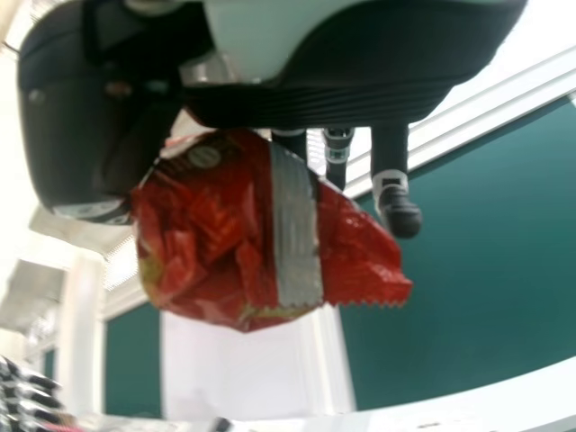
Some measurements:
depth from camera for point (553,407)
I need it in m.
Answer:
0.338m
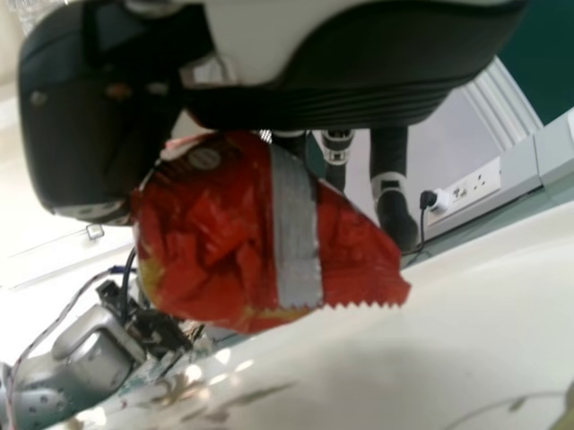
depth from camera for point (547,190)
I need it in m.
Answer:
0.502m
